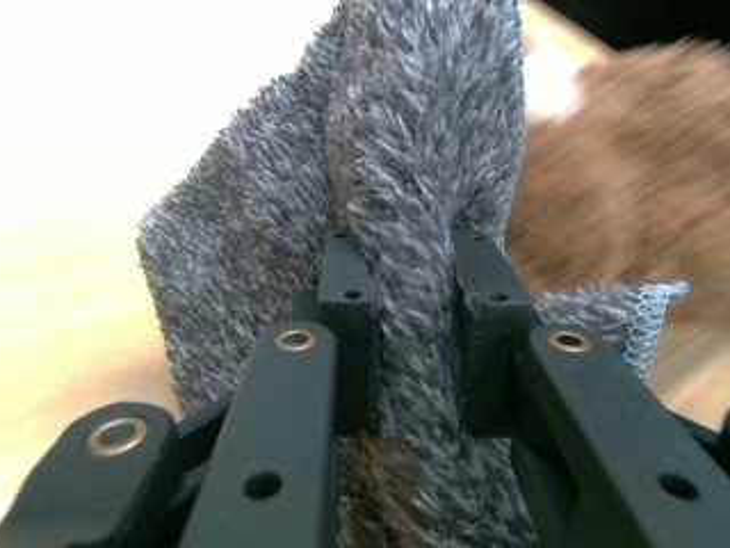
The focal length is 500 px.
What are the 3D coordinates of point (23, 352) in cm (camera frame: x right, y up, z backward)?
(-12.5, -2.9, -18.3)

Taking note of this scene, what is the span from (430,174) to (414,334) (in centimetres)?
3.1

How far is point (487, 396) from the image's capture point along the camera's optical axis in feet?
0.275

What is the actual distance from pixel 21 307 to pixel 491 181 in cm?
18.5

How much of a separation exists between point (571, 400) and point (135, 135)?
27.6 cm

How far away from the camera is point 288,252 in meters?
0.125

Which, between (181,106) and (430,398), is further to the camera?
(181,106)

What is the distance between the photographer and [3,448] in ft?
0.528

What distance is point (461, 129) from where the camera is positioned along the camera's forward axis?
0.346ft

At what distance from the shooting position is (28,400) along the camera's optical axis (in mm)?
172

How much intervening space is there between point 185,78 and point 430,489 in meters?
0.311

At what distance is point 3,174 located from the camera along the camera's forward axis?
0.236 meters

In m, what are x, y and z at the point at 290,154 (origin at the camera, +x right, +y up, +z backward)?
(-0.019, 0.031, -0.129)

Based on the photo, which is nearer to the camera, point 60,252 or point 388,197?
point 388,197

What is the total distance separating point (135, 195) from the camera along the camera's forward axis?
0.244 m

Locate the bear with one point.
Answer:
(690, 195)

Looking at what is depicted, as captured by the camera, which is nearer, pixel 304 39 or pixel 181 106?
pixel 181 106

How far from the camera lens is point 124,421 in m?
0.062
